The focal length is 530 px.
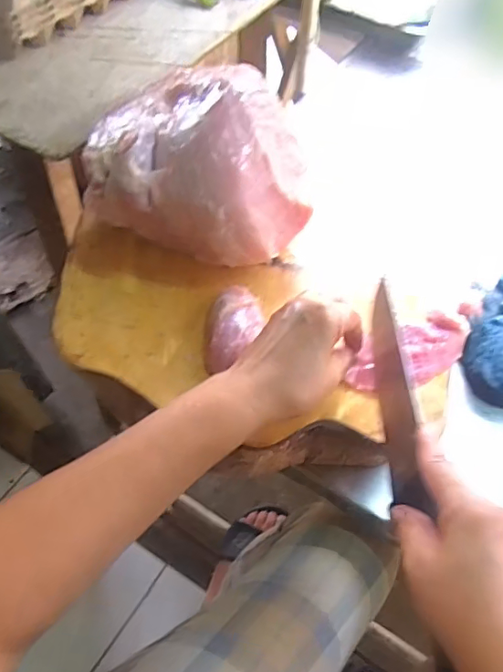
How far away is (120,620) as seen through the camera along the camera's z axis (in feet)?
3.241

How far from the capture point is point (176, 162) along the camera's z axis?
443 mm

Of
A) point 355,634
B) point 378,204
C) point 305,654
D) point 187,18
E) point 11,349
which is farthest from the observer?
point 11,349

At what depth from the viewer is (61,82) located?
61.6 cm

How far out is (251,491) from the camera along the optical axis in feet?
3.943

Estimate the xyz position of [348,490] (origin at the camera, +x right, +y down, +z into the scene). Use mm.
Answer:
(95, 152, 503)

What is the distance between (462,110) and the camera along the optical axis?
0.904m

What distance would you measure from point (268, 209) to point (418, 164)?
1.610ft

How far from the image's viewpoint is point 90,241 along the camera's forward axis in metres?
0.535

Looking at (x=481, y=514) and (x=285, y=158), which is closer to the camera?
(x=481, y=514)

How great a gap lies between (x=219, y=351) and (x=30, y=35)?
0.437 metres

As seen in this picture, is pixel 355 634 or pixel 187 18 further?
pixel 187 18

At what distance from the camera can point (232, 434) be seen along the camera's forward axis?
35.3cm

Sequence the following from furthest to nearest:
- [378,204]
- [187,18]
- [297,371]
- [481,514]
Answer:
[378,204]
[187,18]
[297,371]
[481,514]

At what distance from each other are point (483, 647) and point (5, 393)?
957 mm

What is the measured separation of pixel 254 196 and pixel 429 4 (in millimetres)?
709

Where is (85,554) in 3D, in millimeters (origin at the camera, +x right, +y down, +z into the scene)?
(-101, 133, 309)

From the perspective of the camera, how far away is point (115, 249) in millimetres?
530

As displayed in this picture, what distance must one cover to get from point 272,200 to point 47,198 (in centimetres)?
43.0

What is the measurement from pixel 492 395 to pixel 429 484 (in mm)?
285

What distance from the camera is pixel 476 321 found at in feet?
1.973

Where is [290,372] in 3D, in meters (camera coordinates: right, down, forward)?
(0.027, 0.026, 0.365)

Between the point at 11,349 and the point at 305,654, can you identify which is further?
the point at 11,349
